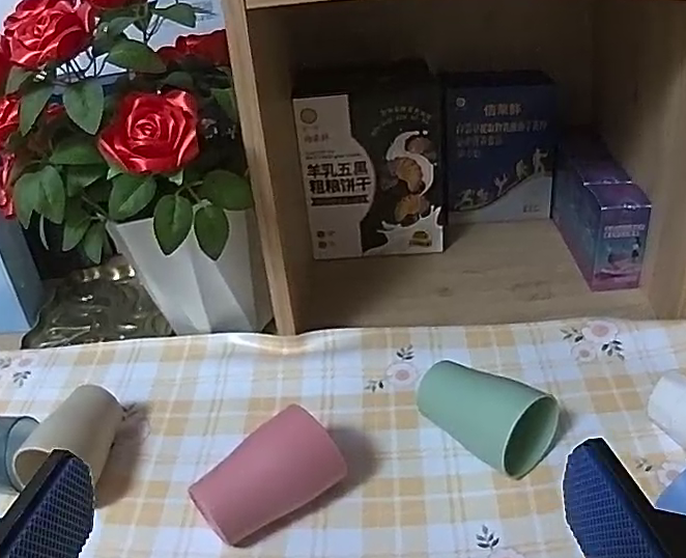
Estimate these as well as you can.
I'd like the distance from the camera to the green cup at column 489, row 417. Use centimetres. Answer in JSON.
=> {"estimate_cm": 47.3}
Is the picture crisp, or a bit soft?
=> A bit soft and grainy.
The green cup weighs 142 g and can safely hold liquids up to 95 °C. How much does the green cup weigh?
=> 142 g
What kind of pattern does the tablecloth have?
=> It has a pale yellow and white check with small flowers and leafy sprigs.
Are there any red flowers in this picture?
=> Yes, red roses.
